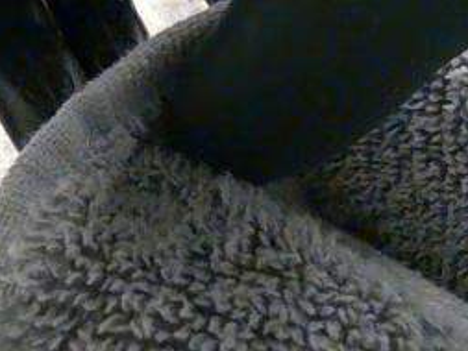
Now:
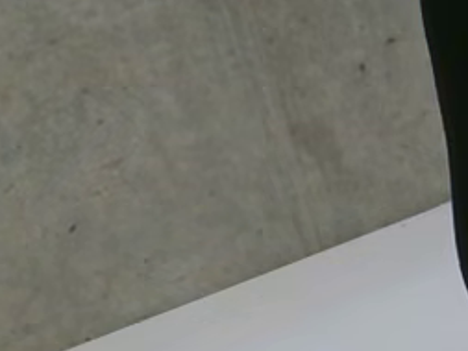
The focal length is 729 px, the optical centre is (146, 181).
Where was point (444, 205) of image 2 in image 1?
out of view
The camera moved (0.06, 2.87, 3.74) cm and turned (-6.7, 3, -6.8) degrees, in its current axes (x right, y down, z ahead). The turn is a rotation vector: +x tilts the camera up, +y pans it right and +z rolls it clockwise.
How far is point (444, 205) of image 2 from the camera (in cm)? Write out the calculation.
In image 1: out of view, so can't triangulate
Estimated depth: about 70.2 cm
